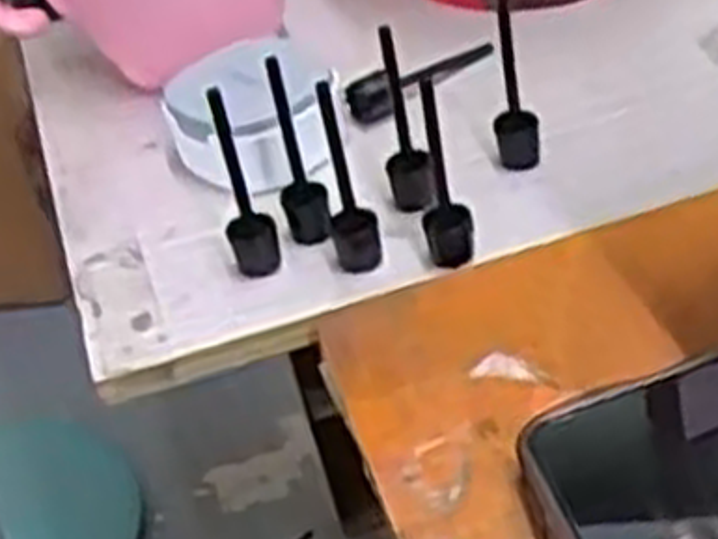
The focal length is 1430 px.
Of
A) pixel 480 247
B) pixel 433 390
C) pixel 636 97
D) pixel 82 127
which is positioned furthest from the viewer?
pixel 82 127

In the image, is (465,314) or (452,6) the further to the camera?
(452,6)

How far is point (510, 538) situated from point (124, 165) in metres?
0.23

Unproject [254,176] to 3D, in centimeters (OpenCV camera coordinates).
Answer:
(-3.5, -3.2, 49.8)

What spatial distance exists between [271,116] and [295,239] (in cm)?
4.6

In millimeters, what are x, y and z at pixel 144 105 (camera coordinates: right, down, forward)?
(-76, -59, 534)

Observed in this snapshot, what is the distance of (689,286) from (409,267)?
0.09 metres

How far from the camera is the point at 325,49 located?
0.49 metres

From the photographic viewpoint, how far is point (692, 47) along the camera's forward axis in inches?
20.57

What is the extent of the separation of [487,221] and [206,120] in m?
0.10

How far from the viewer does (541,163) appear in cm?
47.5

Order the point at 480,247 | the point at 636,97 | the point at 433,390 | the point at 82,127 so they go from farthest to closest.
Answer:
the point at 82,127 > the point at 636,97 > the point at 480,247 > the point at 433,390

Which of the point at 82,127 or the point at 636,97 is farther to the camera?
the point at 82,127

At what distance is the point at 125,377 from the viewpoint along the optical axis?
429 millimetres

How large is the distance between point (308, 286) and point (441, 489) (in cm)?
9.8

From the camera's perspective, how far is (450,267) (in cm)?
43.7

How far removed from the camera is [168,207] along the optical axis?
0.50 metres

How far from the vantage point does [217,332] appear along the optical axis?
1.419 ft

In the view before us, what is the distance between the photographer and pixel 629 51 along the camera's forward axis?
522mm

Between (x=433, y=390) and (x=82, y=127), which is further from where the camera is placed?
(x=82, y=127)

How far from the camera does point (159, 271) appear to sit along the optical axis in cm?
46.9

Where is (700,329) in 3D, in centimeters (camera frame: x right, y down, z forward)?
(9.4, 1.7, 39.0)

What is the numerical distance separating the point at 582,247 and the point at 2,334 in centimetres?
134.1
